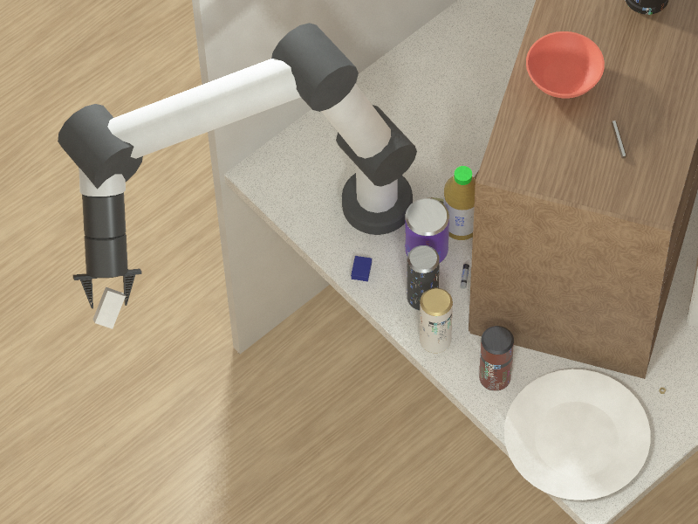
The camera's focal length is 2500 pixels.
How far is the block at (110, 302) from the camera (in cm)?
398.6
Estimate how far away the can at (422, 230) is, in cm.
424.4
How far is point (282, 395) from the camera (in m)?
4.873
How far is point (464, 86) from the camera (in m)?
4.457
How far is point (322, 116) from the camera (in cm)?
442.9
